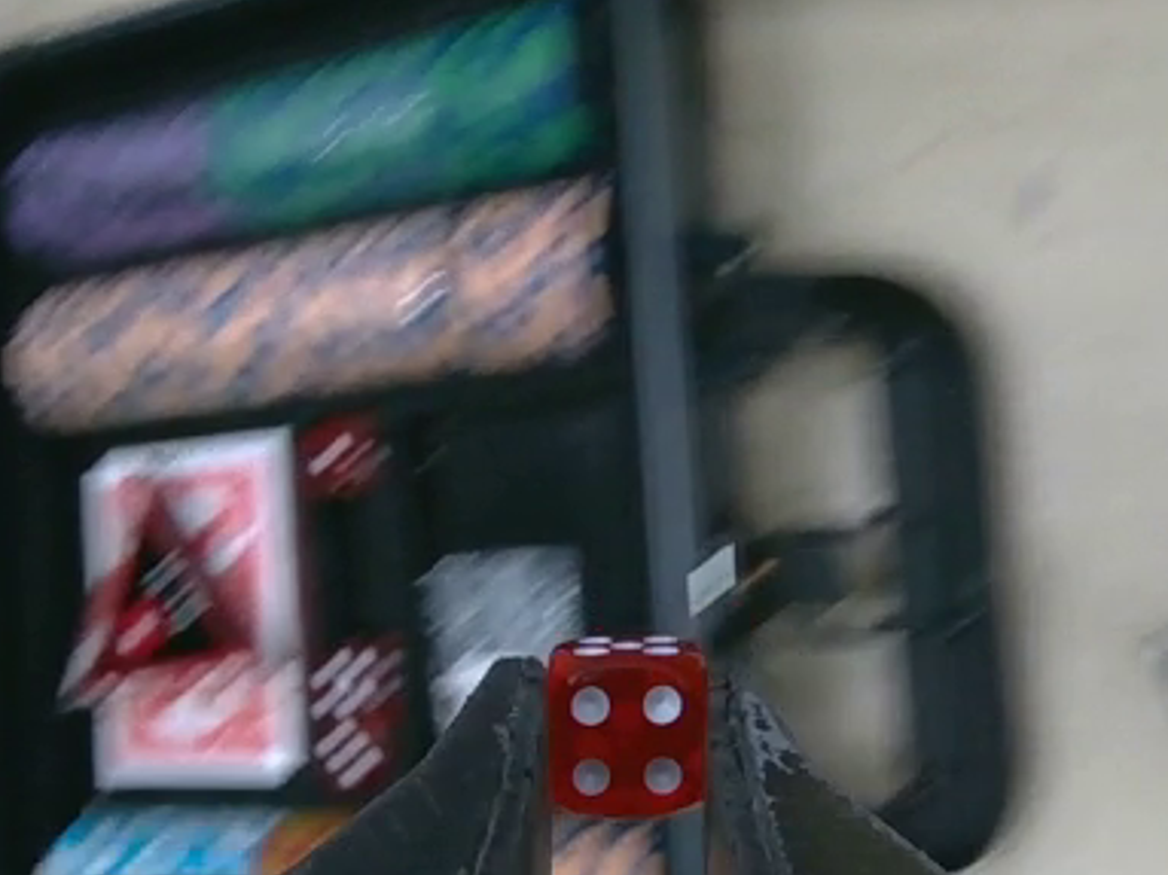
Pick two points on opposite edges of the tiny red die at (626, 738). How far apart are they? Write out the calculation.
Actual size: about 1.9 cm
Opposite edges: (626, 638), (626, 818)
Size in the image = 818 - 638 = 180 px
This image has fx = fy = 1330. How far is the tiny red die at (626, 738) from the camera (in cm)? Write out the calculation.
Depth = focal length * actual size / size in the image = 1330 * 1.9 / 180 = 14.0 cm
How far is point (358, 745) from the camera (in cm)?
34.6
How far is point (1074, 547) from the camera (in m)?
0.299
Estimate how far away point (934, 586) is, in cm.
29.0
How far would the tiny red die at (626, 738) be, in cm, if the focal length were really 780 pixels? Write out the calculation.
Depth = focal length * actual size / size in the image = 780 * 1.9 / 180 = 8.2 cm
